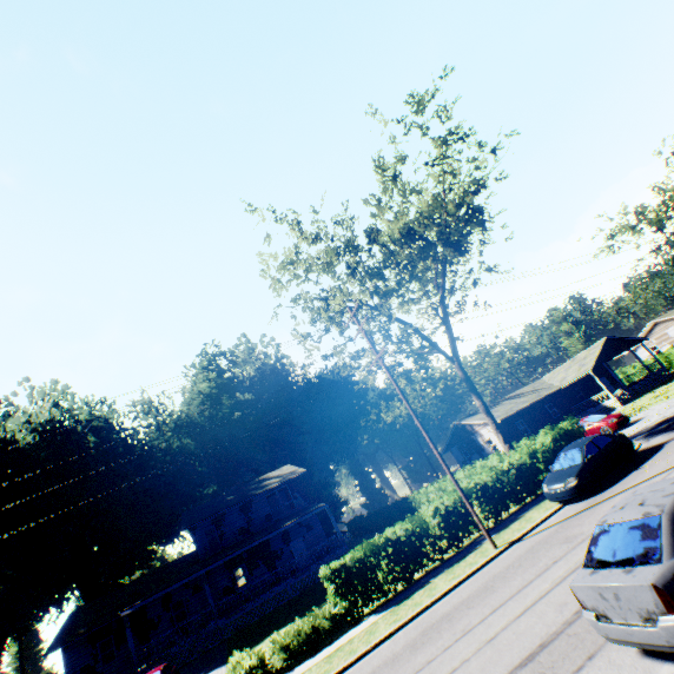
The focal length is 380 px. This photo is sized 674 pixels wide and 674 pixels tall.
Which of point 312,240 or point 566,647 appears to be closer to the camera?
point 566,647

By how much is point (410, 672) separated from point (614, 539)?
603cm

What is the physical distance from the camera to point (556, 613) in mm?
8041

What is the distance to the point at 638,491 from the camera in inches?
275

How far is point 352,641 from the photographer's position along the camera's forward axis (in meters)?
12.7

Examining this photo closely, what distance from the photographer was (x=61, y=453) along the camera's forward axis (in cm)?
4209

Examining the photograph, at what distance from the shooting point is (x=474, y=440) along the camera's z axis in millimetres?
43650

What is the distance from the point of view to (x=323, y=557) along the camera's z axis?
30.5 metres

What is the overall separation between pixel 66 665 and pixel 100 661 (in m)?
2.14

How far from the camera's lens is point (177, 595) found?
93.9 feet

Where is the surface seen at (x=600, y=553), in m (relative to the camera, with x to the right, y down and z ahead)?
(4.29, 3.55, 6.26)

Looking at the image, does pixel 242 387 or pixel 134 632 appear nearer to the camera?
pixel 134 632

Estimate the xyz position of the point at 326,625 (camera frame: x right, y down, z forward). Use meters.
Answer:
(-0.42, 11.10, 14.34)

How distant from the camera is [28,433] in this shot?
40127mm

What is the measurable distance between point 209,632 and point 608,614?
89.9 feet

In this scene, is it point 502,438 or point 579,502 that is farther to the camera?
point 502,438

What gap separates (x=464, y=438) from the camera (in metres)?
45.0

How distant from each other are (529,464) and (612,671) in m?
16.2

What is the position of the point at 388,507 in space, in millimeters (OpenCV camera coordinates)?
(6266, 21244, 46830)

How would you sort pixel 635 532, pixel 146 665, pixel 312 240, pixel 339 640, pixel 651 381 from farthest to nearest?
pixel 651 381
pixel 146 665
pixel 312 240
pixel 339 640
pixel 635 532

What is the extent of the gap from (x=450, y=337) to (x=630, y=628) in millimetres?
20577

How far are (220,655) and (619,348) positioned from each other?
47.6 metres

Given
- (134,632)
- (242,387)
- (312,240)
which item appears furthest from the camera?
(242,387)
